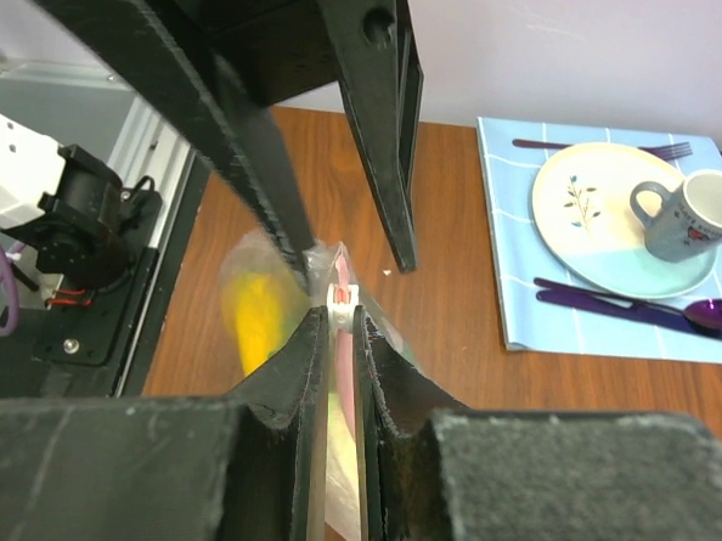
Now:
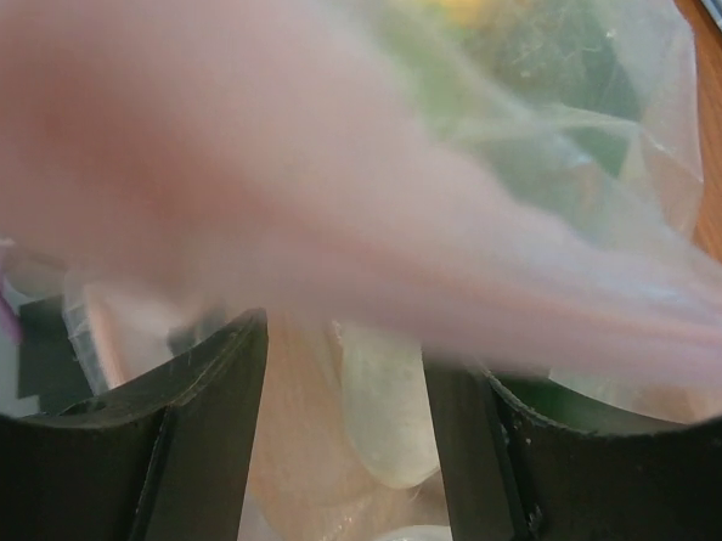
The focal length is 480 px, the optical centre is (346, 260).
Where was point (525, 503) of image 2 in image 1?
on the gripper
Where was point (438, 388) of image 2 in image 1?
on the gripper
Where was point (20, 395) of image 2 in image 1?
out of view
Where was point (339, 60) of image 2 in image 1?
hidden
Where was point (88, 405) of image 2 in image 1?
on the gripper
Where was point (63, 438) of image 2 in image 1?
on the gripper
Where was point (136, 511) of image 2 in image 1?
on the gripper
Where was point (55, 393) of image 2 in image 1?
[6, 378]
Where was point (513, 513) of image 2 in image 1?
on the gripper
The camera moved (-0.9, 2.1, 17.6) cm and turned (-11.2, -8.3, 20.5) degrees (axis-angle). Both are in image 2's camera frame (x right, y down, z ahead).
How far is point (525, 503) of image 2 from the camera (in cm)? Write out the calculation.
Same point in image 1: it moves with the camera, so can't triangulate
Depth ≈ 6.4 cm
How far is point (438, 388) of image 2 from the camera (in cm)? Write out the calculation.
Same point in image 1: it moves with the camera, so can't triangulate
Depth ≈ 12.0 cm
